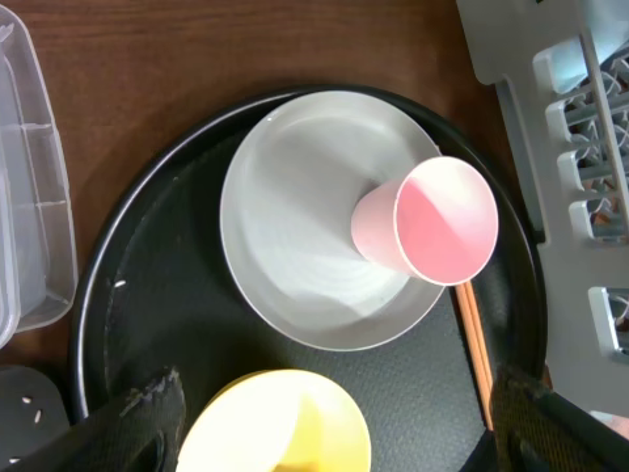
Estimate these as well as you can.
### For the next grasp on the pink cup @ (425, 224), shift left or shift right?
right

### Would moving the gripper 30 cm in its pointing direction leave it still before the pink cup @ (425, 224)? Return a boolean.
false

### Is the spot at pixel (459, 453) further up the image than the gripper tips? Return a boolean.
false

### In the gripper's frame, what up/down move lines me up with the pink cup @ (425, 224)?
down by 3.7 cm

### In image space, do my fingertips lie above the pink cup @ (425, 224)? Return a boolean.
false

